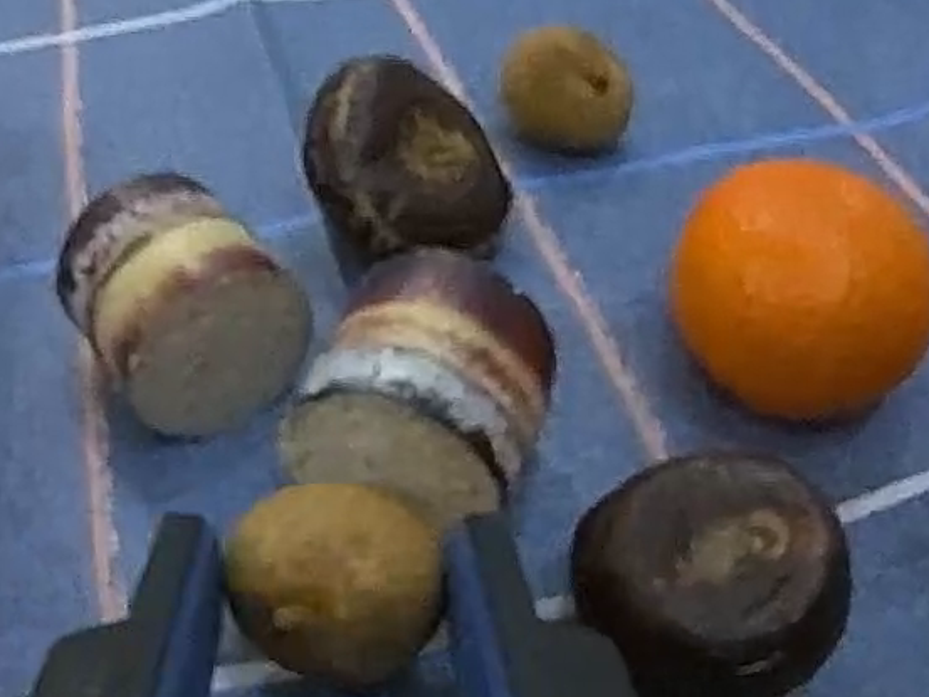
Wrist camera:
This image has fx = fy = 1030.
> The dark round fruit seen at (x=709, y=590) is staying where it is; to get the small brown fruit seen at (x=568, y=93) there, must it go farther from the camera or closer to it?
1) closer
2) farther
1
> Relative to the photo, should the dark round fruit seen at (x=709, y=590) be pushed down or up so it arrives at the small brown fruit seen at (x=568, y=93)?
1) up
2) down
1
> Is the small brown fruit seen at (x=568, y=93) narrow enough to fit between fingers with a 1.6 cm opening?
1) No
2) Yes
1
